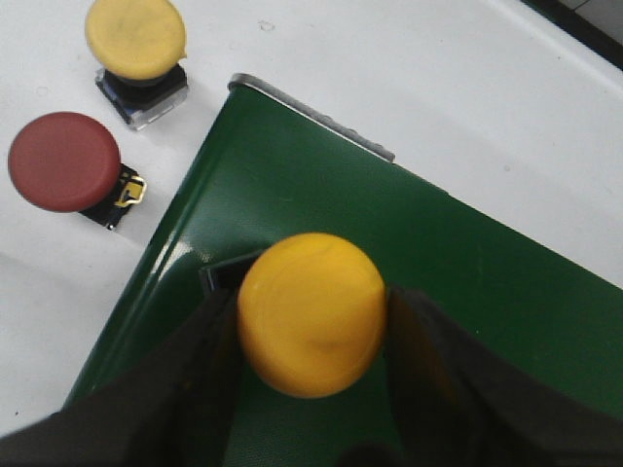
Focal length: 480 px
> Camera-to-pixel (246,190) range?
around 20.0 centimetres
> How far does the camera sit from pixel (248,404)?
around 19.1 centimetres
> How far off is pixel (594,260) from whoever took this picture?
around 33.3 centimetres
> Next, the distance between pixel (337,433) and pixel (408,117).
around 19.2 centimetres
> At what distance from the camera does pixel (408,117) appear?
around 30.5 centimetres
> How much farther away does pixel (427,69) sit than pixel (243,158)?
around 11.2 centimetres
